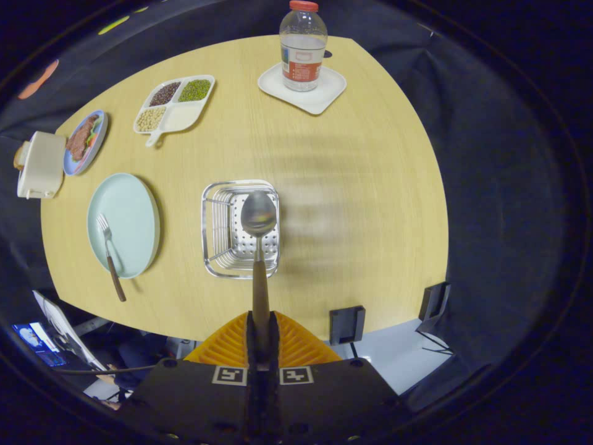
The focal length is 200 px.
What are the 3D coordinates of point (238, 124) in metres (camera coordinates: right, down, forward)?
(-0.088, -0.181, 0.273)

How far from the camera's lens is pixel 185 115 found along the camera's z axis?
25.5 cm

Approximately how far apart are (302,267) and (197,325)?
220 mm

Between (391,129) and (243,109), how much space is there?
0.256 m

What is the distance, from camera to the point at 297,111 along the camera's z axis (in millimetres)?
277

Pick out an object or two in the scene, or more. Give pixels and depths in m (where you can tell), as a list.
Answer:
- fork [109,253]: 0.243 m
- wire cutlery holder [214,232]
- wooden bench [338,185]: 0.278 m
- pale green plate [131,210]: 0.258 m
- bottle [303,46]
- white tray [328,93]: 0.268 m

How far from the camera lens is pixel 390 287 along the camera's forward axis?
11.04 inches

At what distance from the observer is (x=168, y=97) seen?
251 mm

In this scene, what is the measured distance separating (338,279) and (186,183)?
28.6 centimetres

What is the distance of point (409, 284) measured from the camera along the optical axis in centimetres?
28.2

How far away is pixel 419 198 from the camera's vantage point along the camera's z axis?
0.283m

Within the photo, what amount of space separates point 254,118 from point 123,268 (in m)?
0.388

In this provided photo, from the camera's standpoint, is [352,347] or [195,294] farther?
[352,347]

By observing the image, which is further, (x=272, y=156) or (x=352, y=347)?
(x=352, y=347)

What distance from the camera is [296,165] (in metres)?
0.276

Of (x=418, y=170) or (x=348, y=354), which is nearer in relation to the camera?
(x=418, y=170)

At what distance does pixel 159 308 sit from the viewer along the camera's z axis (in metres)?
0.266

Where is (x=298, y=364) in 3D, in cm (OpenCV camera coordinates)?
(0.4, 7.8, 7.2)
